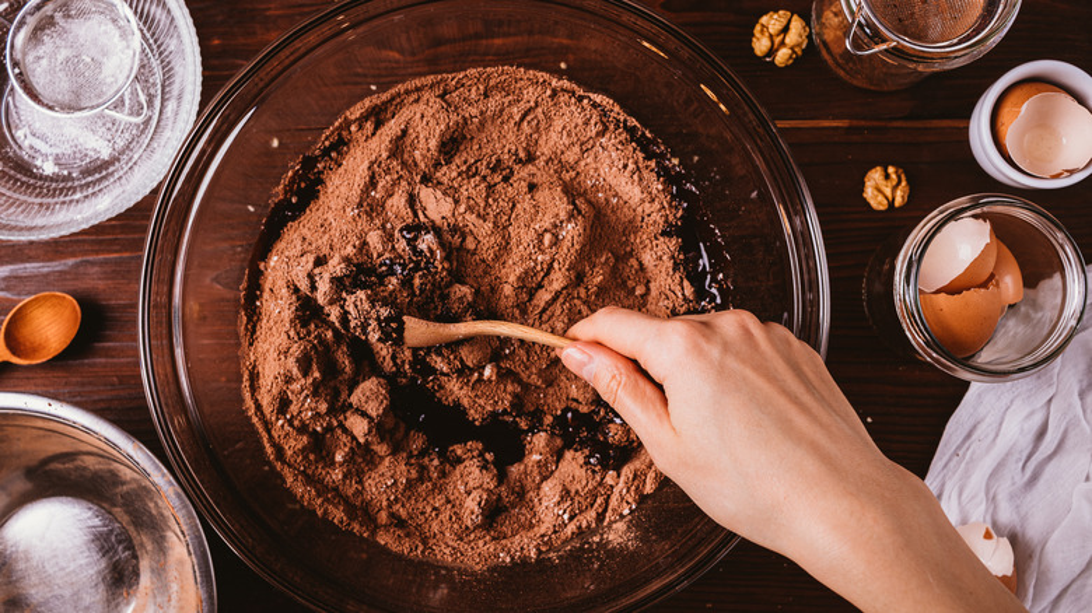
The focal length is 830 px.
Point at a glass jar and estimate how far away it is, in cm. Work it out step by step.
Location: (1018, 323)
Edge pixels: (864, 296), (1085, 284)
Span in the image = √((1085 − 864)² + (296 − 284)²) = 221 px
Actual span ≈ 11.9 cm
Distance from the camera = focal length × actual span / span in the image = 830 × 11.9 / 221 = 44.7 cm
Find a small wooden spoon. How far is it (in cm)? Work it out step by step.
Location: (471, 329)
Edge pixels: (403, 330), (571, 339)
Span in the image = √((571 − 403)² + (339 − 330)²) = 168 px
Actual span ≈ 8.2 cm
Distance from the camera = focal length × actual span / span in the image = 830 × 8.2 / 168 = 40.5 cm
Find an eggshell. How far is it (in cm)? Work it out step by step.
Location: (963, 316)
Edge pixels: (928, 326), (1007, 305)
Span in the image = √((1007 − 928)² + (326 − 305)²) = 82 px
Actual span ≈ 4.3 cm
Distance from the camera = focal length × actual span / span in the image = 830 × 4.3 / 82 = 43.5 cm
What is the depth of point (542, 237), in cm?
41.1
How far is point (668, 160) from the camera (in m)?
0.45
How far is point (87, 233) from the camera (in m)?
0.46
